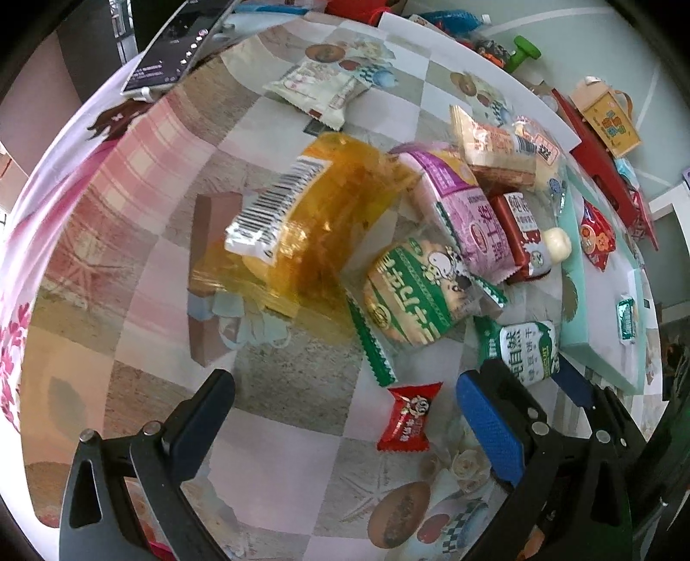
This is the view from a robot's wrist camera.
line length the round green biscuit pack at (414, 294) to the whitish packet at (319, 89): 15.7 cm
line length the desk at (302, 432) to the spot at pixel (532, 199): 28.5 cm
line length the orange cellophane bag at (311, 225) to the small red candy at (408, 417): 9.6 cm
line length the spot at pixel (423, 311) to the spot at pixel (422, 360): 3.9 cm
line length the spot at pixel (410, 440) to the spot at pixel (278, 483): 7.1 cm
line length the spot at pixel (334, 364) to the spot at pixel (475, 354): 9.0 cm
